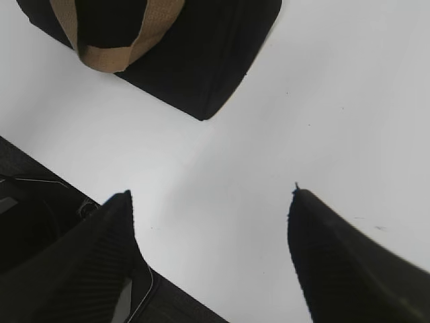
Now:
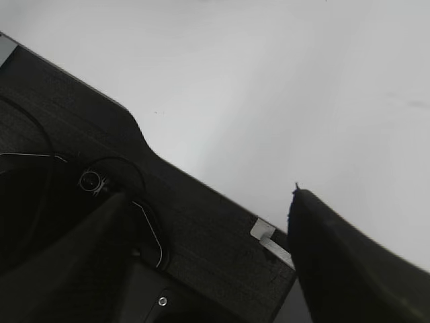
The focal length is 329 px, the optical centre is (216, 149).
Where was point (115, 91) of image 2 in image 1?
hidden
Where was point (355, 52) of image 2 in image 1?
[327, 179]
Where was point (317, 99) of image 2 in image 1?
hidden
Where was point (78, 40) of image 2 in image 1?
[87, 158]
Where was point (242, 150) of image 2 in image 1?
[223, 263]
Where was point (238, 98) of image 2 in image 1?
[223, 215]
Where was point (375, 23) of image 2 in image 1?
[346, 152]
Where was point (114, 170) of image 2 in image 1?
hidden
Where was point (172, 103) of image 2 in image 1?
[166, 218]
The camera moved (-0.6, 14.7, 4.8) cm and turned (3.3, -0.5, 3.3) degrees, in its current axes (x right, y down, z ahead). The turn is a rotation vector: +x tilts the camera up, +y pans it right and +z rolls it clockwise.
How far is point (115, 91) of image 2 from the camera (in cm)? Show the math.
Same point in image 1: hidden, so can't triangulate
Depth by eye ~ 32.1 cm
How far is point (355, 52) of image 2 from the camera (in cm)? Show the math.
Same point in image 1: (327, 179)
Lens distortion: small
Without the rotation = (327, 179) rotated by (-3.3, 0.5, -3.3) degrees = (333, 192)
Parallax in y = 192 - 52 = 140 px
Pixels from centre = 192 - 149 = 43 px
Depth = (focal length * move down - pixels from centre * move ahead) / parallax = (329 * 14.7 - 43 * 4.8) / 140 = (4836.3 - 206.4) / 140 = 4629.9 / 140 = 33.1 cm
